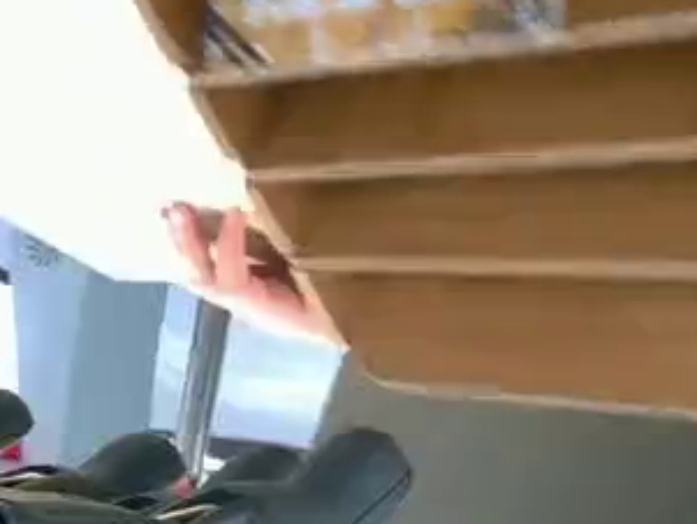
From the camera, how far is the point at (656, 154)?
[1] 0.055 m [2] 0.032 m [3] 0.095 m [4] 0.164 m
4
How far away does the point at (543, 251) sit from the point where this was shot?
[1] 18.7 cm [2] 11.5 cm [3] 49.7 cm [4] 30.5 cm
1
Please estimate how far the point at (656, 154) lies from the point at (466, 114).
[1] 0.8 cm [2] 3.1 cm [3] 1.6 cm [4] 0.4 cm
2
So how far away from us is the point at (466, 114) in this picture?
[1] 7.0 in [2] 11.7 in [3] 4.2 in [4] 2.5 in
1
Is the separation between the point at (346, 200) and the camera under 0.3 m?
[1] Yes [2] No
1
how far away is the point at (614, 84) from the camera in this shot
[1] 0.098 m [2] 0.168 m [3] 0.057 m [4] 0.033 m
2
